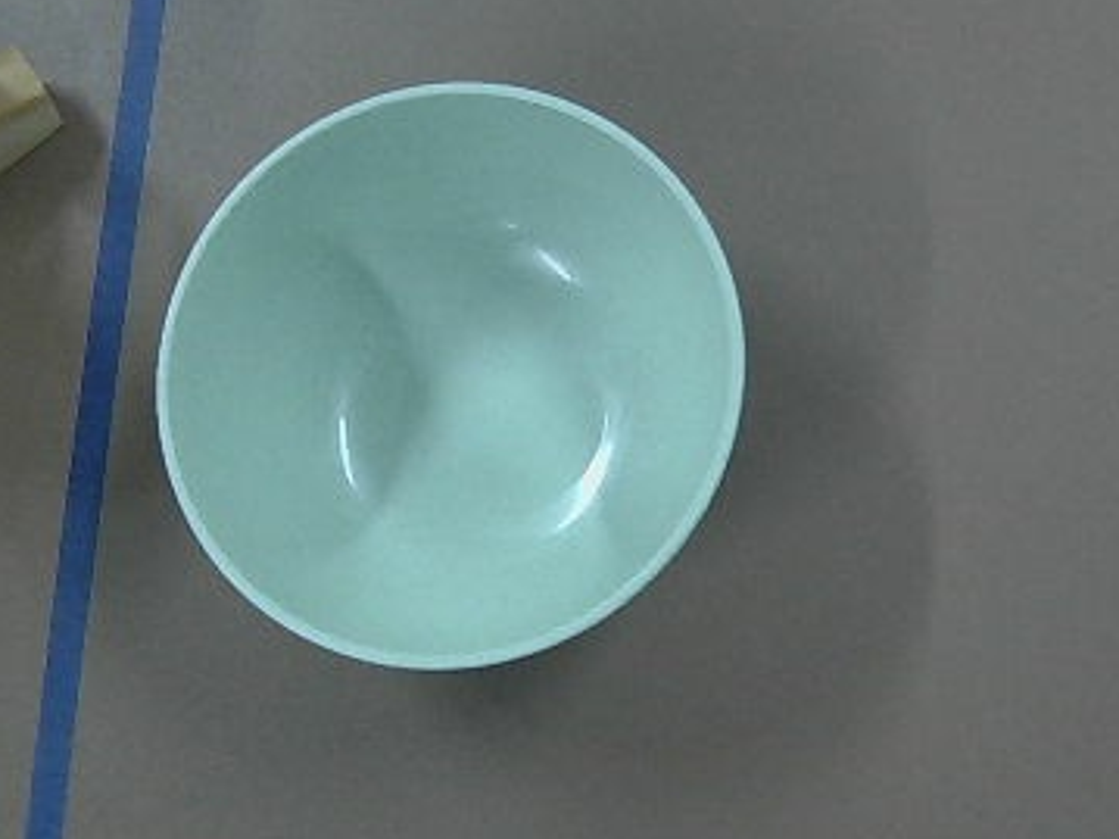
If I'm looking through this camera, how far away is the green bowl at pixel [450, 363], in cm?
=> 37.5
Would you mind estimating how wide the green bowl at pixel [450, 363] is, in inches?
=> 5.3
